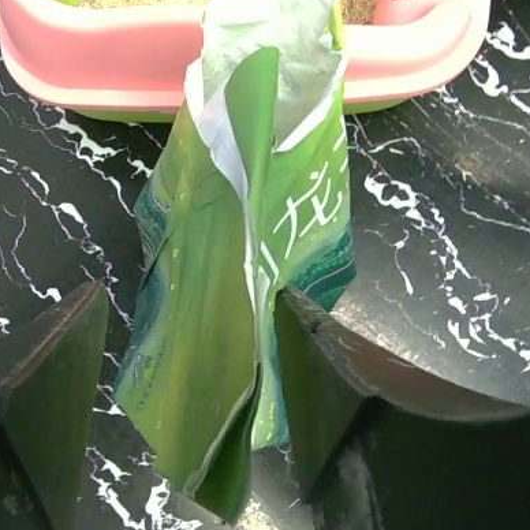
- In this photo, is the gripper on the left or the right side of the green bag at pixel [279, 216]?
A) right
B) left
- B
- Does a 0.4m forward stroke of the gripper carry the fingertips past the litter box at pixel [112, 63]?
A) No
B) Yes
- B
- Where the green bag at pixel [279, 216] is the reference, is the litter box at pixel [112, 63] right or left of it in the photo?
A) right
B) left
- B
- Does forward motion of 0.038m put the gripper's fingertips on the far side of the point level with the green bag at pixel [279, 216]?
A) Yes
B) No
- B
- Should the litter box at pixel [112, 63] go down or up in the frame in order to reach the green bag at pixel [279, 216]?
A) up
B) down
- B
